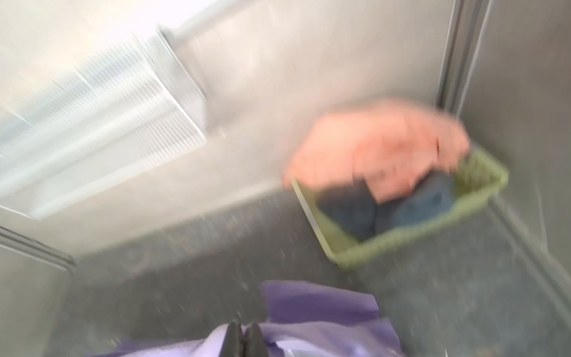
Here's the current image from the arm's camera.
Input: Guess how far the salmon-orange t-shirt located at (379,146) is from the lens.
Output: 46.2cm.
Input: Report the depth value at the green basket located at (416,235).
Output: The depth is 50.5cm.
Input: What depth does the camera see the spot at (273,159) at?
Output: Close to 61.8cm.
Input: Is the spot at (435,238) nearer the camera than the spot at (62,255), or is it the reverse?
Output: The nearer one is the spot at (435,238).
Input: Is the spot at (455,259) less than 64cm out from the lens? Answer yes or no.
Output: Yes
